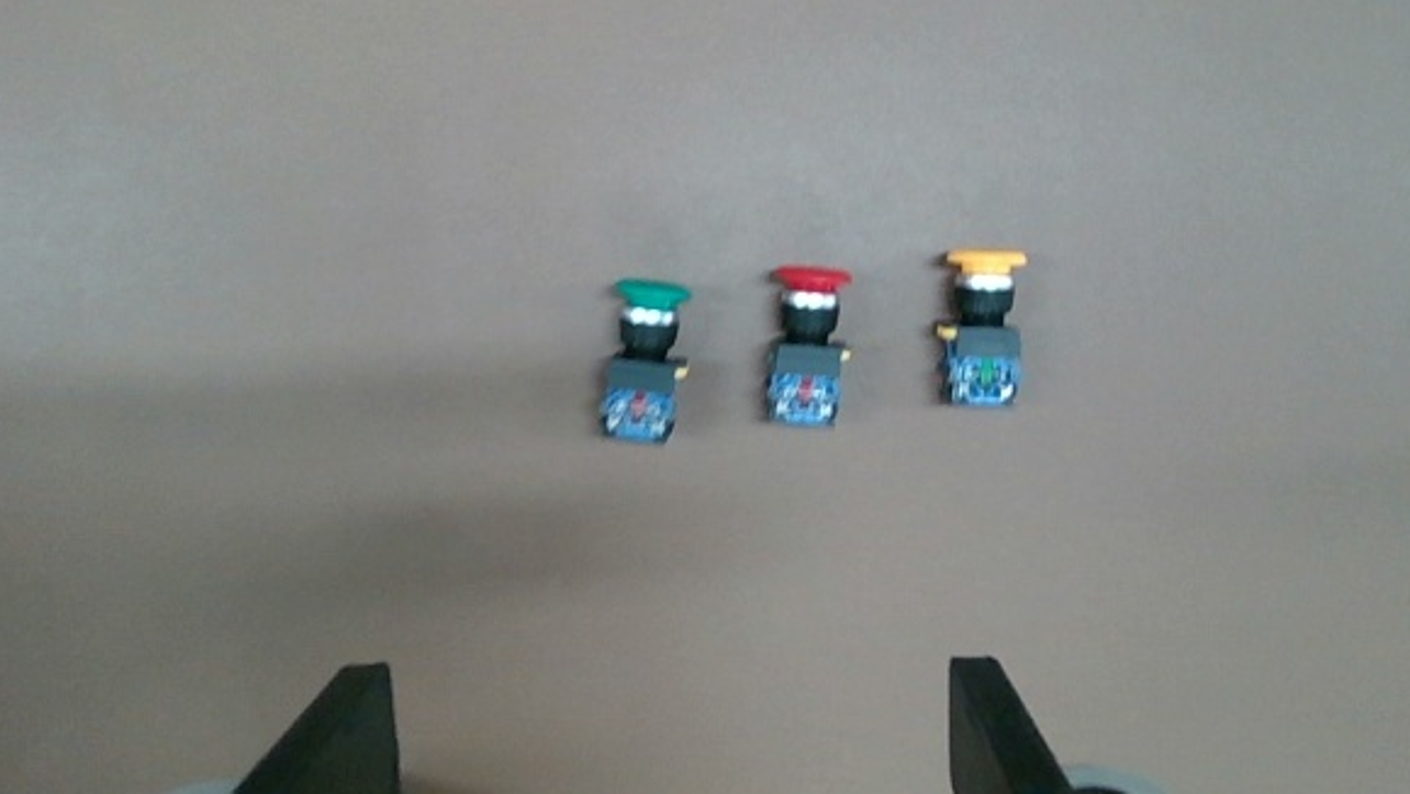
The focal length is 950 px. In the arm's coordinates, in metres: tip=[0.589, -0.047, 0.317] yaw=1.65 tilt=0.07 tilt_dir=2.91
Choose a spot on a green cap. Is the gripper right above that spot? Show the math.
Green cap: pixel (644, 293)
Where the gripper would land: (693, 418)
Gap right in the picture ≈ -0.023 m
Gap up in the picture ≈ 0.065 m
Picture right, in the arm's axes = (cos(yaw), sin(yaw)) = (cos(1.65), sin(1.65)) = (-0.079, 0.997)
Picture up, in the arm's axes = (-sin(yaw), cos(yaw)) = (-0.997, -0.079)
Move = gap right · picture right + gap up · picture up = -0.023 · (-0.079, 0.997) + 0.065 · (-0.997, -0.079) = (-0.063, -0.028) m
Target = tip + move = (0.589, -0.047) + (-0.063, -0.028) = (0.526, -0.075) m
Distance to move = √((-0.063)² + (-0.028)²) = 0.069 m
Lined up (within 0.02 m)? 0.069 ≥ 0.02, so no
